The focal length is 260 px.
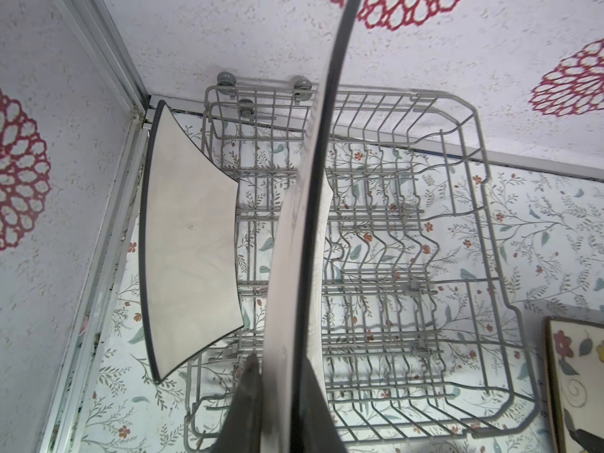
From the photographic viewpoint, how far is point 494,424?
0.430 meters

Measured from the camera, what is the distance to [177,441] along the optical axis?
0.344m

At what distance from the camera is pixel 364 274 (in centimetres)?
43.9

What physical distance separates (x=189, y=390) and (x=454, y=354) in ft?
1.361

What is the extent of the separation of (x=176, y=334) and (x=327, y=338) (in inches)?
9.92

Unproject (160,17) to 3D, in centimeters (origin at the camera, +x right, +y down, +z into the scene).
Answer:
(-19.8, -27.4, 34.5)

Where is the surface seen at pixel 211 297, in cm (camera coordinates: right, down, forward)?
(-11.0, 7.9, 30.3)

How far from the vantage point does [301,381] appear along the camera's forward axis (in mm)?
72

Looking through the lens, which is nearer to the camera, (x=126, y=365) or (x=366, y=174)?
(x=126, y=365)

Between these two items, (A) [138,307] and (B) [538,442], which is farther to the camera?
(B) [538,442]

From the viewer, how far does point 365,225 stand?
467 millimetres

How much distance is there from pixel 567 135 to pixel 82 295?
3.035 feet

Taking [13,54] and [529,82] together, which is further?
[529,82]

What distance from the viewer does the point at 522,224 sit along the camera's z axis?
1.733ft

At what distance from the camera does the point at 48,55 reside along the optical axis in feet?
0.954

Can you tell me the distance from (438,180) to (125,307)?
0.578 meters

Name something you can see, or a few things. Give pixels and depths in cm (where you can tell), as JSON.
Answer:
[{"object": "dish rack", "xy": [380, 213], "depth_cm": 47.8}, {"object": "black-rimmed white plate", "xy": [289, 252]}, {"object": "leaf-printed table", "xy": [573, 242], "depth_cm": 53.7}, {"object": "flowered walls", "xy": [32, 316], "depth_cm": 31.6}]

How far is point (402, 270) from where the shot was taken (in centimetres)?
46.0
